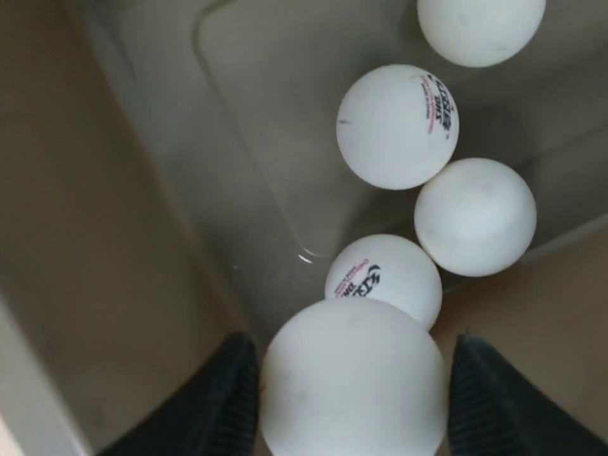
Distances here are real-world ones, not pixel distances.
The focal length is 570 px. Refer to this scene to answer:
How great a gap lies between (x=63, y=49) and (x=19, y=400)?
11.8 centimetres

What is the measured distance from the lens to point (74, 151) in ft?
0.57

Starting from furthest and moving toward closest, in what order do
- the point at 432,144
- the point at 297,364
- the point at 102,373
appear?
the point at 432,144 → the point at 102,373 → the point at 297,364

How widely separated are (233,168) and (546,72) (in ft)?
0.39

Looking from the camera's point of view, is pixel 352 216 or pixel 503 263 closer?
pixel 503 263

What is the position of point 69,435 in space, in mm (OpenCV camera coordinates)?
(-50, 45, 127)

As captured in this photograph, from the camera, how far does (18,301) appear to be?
0.425ft

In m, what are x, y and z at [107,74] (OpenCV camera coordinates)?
(-0.068, -0.053, 0.205)

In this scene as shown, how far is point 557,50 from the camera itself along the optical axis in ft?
0.66

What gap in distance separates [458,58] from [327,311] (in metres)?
0.11

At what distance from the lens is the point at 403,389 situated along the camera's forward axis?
102 mm

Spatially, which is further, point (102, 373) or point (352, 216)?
point (352, 216)

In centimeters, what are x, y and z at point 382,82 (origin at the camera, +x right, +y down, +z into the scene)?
(2.4, -4.4, 17.3)

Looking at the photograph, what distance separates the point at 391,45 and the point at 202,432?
0.16 metres

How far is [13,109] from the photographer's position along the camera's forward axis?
0.515 ft

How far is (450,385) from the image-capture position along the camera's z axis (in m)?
0.11

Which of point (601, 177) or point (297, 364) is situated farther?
point (601, 177)

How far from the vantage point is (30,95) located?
0.17m

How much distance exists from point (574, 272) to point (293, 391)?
12.8cm

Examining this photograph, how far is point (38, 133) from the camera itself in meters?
0.16

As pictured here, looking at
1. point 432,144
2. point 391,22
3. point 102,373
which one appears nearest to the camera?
point 102,373

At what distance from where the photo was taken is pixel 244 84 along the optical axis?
8.05 inches

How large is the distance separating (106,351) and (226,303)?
6.7cm
